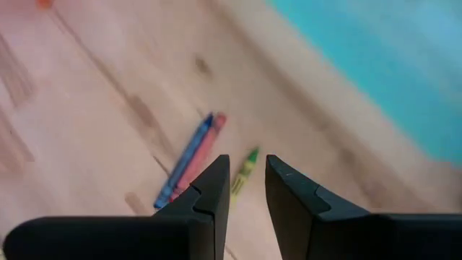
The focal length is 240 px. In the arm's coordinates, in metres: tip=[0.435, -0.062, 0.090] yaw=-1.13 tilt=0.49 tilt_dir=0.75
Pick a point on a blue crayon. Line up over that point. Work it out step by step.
Blue crayon: at (186, 159)
Where the gripper would land: (259, 162)
Gap right in the picture ≈ -0.060 m
Gap up in the picture ≈ 0.003 m
Picture right, in the arm's axes = (cos(yaw), sin(yaw)) = (cos(-1.13), sin(-1.13)) = (0.427, -0.904)
Picture up, in the arm's axes = (-sin(yaw), cos(yaw)) = (0.904, 0.427)
Move = gap right × picture right + gap up × picture up = -0.060 × (0.427, -0.904) + 0.003 × (0.904, 0.427) = (-0.023, 0.056) m
Goal = tip + move = (0.435, -0.062) + (-0.023, 0.056) = (0.412, -0.006) m
Length of the move = √((-0.023)² + 0.056²) = 0.061 m
Already lined up (within 0.02 m)? 0.061 ≥ 0.02, so no
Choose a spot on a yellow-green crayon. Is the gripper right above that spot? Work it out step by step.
Yellow-green crayon: at (244, 171)
Where the gripper would land: (259, 162)
Gap right in the picture ≈ -0.012 m
Gap up in the picture ≈ -0.007 m
Picture right, in the arm's axes = (cos(yaw), sin(yaw)) = (cos(-1.13), sin(-1.13)) = (0.427, -0.904)
Picture up, in the arm's axes = (-sin(yaw), cos(yaw)) = (0.904, 0.427)
Move = gap right × picture right + gap up × picture up = -0.012 × (0.427, -0.904) + (-0.007) × (0.904, 0.427) = (-0.011, 0.008) m
Goal = tip + move = (0.435, -0.062) + (-0.011, 0.008) = (0.424, -0.054) m
Length of the move = √((-0.011)² + 0.008²) = 0.014 m
Lined up (within 0.02 m)? 0.014 < 0.02, so yes
